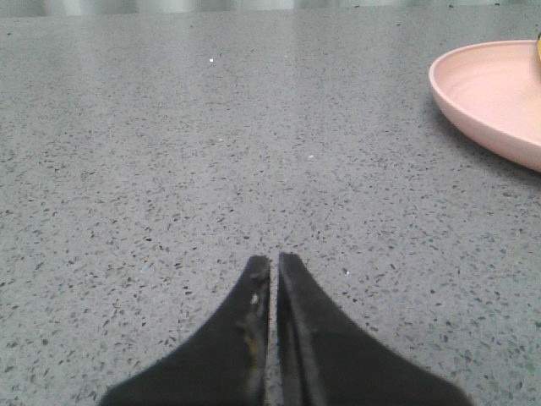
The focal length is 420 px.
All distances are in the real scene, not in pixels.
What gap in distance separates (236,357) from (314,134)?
23.3 centimetres

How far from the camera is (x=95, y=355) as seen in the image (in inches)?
5.89

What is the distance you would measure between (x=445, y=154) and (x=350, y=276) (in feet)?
0.404

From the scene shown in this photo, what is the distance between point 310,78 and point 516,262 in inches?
9.54

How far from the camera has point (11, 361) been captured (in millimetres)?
148

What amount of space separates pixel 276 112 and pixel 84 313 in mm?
201

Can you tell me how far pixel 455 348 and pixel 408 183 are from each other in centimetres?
10.4

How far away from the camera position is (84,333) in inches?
6.19

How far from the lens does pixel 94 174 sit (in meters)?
0.247

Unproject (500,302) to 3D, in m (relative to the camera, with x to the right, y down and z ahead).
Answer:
(0.091, 0.046, 0.166)

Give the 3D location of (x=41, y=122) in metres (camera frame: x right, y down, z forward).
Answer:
(-0.168, -0.047, 0.308)

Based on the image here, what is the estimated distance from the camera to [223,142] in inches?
10.93

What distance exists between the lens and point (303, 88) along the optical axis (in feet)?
1.169

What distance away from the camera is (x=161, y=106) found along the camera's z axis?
1.074 ft

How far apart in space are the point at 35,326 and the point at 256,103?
0.223 meters

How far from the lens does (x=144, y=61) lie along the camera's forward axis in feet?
1.380

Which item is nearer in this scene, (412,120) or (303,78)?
(412,120)

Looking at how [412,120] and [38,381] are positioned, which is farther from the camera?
[412,120]

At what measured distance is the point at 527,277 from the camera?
176 mm

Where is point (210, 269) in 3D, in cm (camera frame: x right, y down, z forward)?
(-2.7, 3.7, 18.3)

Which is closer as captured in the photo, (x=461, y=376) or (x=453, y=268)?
(x=461, y=376)

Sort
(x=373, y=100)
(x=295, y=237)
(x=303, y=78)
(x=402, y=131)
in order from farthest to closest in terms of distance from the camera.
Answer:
1. (x=303, y=78)
2. (x=373, y=100)
3. (x=402, y=131)
4. (x=295, y=237)

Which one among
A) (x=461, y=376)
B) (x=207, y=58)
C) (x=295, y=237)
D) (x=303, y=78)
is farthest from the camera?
(x=207, y=58)
